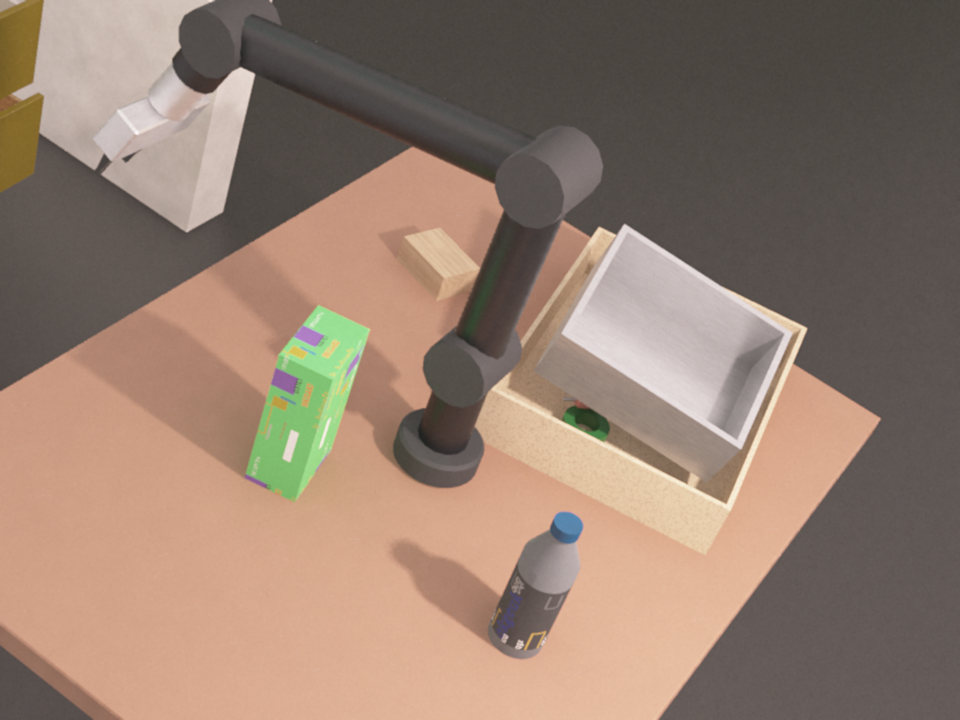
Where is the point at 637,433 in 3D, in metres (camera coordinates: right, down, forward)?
(0.181, 0.084, 1.851)

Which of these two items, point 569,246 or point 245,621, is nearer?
point 245,621

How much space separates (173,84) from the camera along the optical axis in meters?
1.75

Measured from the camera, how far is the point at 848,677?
9.045 ft

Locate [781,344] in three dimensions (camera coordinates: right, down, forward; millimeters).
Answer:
(355, -18, 1898)

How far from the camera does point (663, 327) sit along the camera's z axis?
1.96 meters

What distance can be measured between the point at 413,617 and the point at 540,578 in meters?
0.15

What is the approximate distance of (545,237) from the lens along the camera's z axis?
1.58 meters

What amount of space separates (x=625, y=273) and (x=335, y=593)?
572mm

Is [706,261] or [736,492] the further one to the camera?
[706,261]

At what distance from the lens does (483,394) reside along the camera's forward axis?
168.3cm

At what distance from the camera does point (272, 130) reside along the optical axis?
3.49 metres

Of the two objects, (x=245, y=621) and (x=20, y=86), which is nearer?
(x=245, y=621)

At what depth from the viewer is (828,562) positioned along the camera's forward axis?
296.2 centimetres

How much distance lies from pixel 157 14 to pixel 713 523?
64.16 inches

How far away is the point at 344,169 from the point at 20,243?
761 mm

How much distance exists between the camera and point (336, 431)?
68.99 inches
